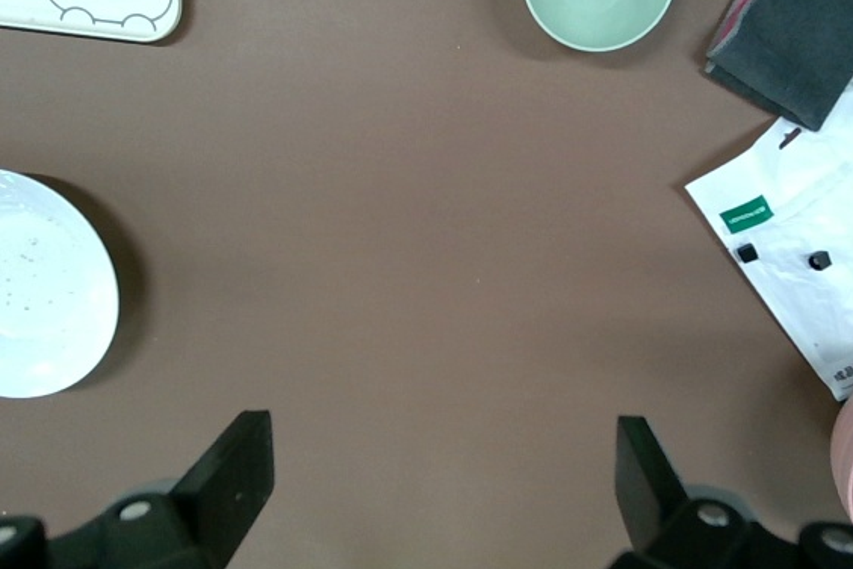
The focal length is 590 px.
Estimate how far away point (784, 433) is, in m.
0.578
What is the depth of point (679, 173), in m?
0.532
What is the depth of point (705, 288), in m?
0.552
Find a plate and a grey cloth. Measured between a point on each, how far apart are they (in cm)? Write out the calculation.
Plate: at (58, 282), depth: about 57.1 cm
Grey cloth: at (797, 43), depth: about 49.1 cm
Difference across the image: about 71.7 cm
Depth difference = 57.1 - 49.1 = 8.0 cm
Total distance = sqrt(difference across the image^2 + depth difference^2) = sqrt(71.7^2 + 8.0^2) = 72.1 cm
